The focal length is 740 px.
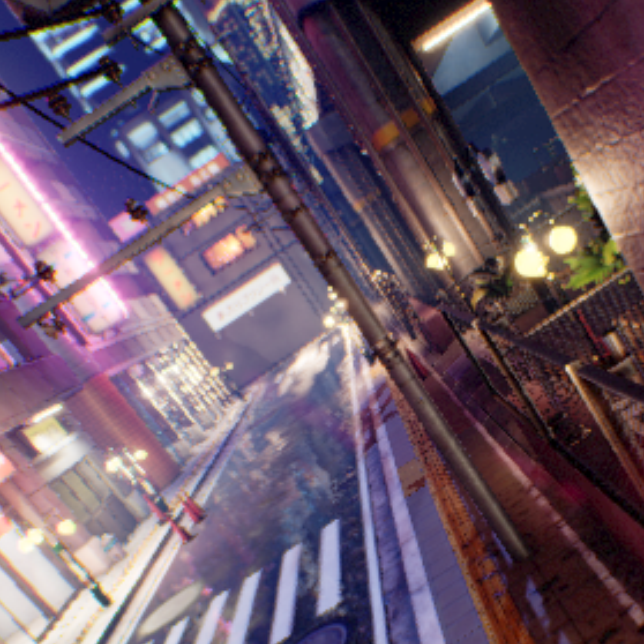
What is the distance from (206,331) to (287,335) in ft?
17.5

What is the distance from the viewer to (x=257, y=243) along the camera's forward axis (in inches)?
2041

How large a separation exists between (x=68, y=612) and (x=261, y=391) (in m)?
23.6

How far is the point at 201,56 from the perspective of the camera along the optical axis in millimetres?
6329

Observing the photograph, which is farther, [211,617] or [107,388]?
[107,388]

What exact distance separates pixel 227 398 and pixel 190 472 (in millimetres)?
15242

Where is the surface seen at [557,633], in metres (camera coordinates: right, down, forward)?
(1.80, 2.39, 5.17)

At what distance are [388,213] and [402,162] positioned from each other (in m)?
22.0

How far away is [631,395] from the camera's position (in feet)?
8.16

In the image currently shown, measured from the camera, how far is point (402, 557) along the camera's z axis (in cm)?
837

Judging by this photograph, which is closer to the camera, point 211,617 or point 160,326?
point 211,617

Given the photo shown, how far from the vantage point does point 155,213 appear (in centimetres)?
5166

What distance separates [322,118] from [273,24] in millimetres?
7285

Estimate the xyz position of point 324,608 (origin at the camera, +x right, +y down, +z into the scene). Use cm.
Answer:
(3, 364, 899)

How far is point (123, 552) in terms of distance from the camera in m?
19.5

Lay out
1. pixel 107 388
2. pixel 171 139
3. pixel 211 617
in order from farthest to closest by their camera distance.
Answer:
pixel 171 139 > pixel 107 388 > pixel 211 617

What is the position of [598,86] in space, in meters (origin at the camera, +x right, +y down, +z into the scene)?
(2.08, -1.71, 5.59)

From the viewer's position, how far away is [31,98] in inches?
221

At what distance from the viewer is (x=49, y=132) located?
261ft

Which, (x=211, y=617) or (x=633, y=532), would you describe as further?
(x=211, y=617)

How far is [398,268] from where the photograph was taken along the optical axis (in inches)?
1584

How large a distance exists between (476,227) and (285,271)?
33979 mm

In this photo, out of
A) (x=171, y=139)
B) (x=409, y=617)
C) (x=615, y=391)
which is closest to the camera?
(x=615, y=391)
